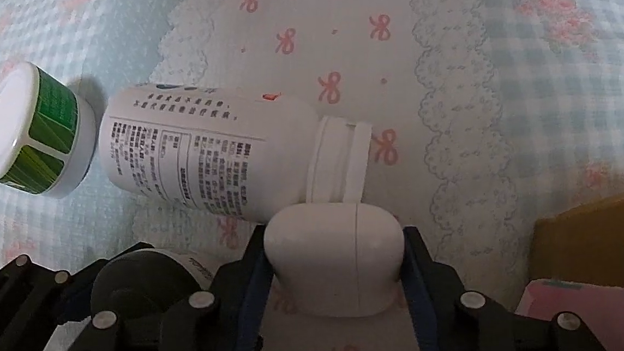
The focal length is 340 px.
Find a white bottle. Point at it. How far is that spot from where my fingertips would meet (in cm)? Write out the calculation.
Where the fingertips would meet: at (336, 243), depth ≈ 12.9 cm
White bottle: at (238, 154), depth ≈ 10.2 cm
Ahead = object depth - fingertip depth = 10.2 - 12.9 = -2.7 cm
Right of the fingertips ≈ -3.1 cm
Down from the fingertips ≈ -3.5 cm
Total distance = √(ahead² + right² + down²) = √((-2.7)² + (-3.1)² + (-3.5)²) = 5.4 cm
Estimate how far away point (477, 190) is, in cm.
12.9
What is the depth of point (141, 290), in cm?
8.1
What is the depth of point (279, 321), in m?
0.12
